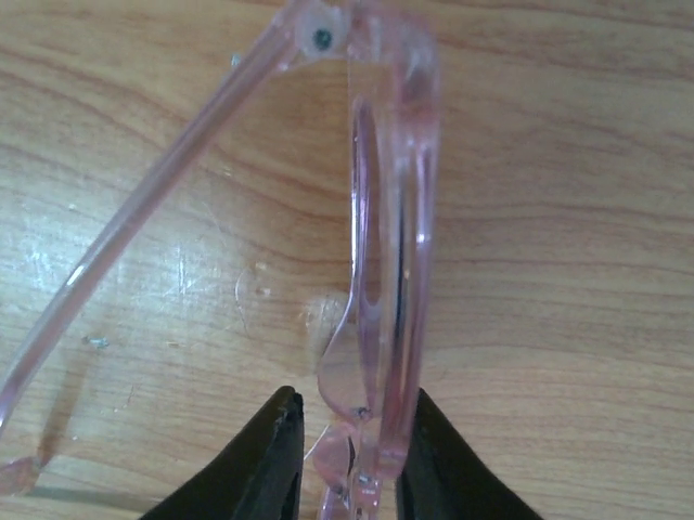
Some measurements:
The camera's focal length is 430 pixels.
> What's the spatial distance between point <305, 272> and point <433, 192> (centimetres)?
Around 3.2 cm
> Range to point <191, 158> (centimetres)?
Around 8.0 cm
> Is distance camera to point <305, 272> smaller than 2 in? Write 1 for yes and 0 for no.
0
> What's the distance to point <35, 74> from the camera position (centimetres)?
Around 7.3 cm
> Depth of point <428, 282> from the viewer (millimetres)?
Around 94 mm
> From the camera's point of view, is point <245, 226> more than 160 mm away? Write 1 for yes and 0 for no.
0
